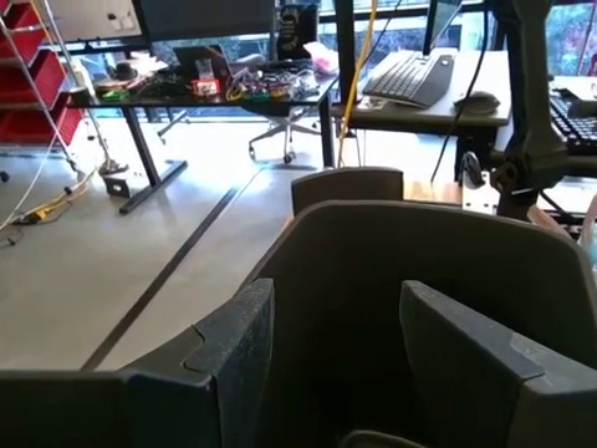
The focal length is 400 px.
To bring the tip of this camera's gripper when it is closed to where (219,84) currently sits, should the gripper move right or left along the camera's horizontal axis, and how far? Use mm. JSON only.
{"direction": "left", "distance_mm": 464}

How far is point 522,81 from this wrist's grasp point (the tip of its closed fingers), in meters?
0.60

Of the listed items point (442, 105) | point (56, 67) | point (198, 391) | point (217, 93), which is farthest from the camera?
point (56, 67)

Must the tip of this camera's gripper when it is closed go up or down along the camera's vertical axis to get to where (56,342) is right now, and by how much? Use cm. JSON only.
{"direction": "down", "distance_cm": 54.3}

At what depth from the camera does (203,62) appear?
2.29 meters

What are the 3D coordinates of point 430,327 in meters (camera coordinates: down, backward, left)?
(0.022, -0.084, -0.028)

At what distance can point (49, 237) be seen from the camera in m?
2.67

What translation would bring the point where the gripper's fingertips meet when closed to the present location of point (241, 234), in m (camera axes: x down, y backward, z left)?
(0.045, -2.360, 0.358)

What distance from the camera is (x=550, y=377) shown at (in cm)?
5.7

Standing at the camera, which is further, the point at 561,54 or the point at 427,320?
the point at 561,54

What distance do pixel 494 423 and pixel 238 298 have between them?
0.05 m

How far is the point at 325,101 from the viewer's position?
213.4cm

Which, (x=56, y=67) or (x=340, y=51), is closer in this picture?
(x=340, y=51)

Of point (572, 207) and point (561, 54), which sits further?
point (561, 54)

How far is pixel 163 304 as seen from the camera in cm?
203.6

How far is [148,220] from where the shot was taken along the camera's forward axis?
8.923ft

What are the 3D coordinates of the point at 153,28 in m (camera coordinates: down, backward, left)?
(-1.648, -3.388, 1.220)

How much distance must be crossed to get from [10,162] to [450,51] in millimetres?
4034

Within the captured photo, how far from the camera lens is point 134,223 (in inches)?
106.58

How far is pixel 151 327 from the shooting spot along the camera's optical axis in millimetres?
1905

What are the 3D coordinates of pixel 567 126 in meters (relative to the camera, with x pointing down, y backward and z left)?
(-0.233, -0.947, -0.642)

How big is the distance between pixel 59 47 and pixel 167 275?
87.02 inches

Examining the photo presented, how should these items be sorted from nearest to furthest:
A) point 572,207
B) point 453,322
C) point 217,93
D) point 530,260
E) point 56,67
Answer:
point 453,322 < point 530,260 < point 572,207 < point 217,93 < point 56,67

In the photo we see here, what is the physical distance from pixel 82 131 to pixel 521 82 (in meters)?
3.85

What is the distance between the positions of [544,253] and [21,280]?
2.73 m

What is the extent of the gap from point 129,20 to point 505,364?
157.39 inches

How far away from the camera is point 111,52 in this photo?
11.512 feet
